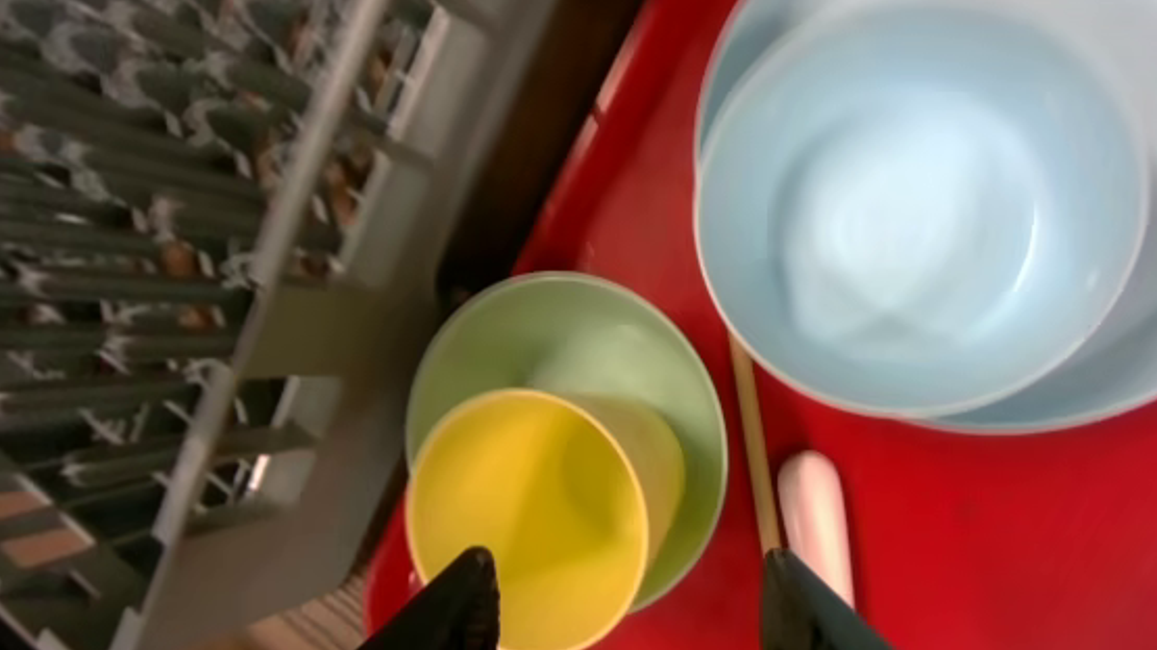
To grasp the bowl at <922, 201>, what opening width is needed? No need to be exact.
~12 cm
